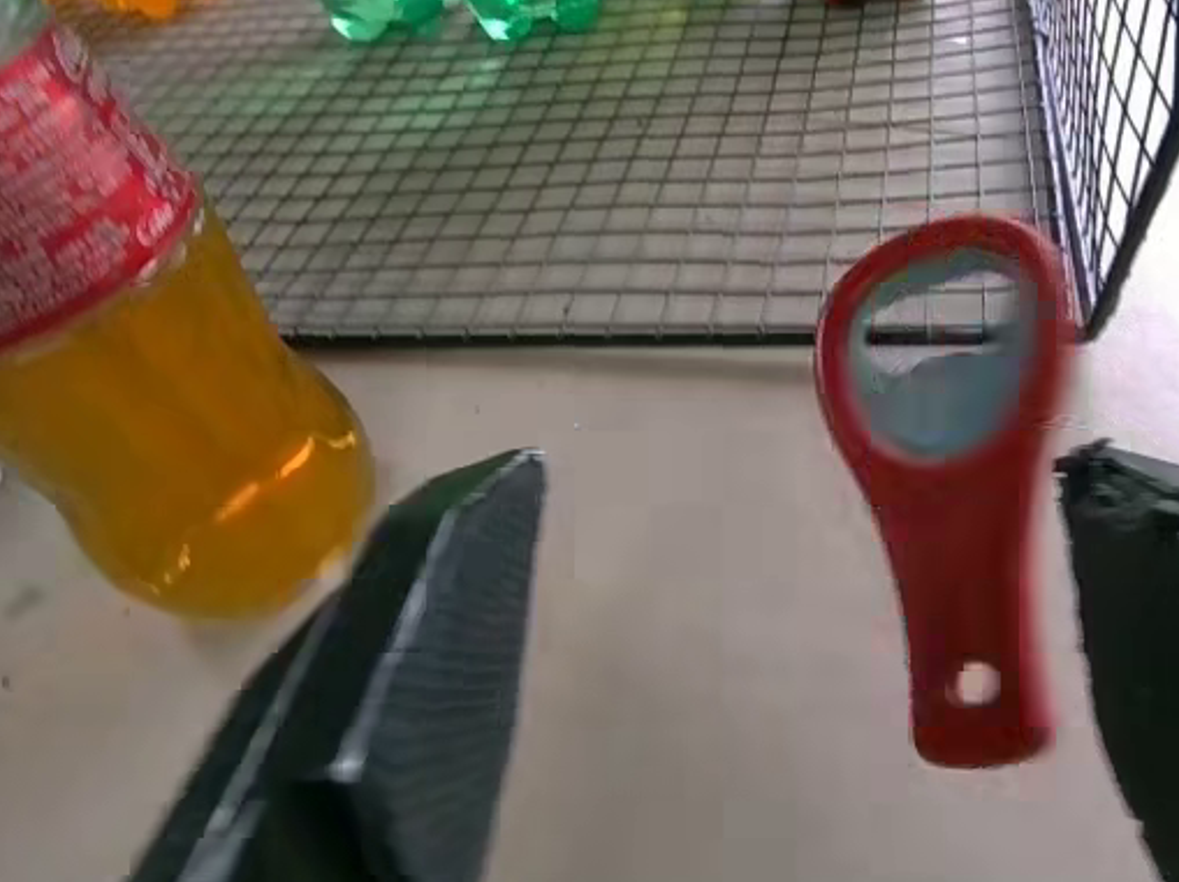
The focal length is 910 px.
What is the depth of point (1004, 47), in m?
0.288
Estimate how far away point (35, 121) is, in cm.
12.8
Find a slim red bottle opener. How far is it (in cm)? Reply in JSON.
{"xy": [953, 457], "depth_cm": 9.4}
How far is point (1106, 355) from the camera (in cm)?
19.5
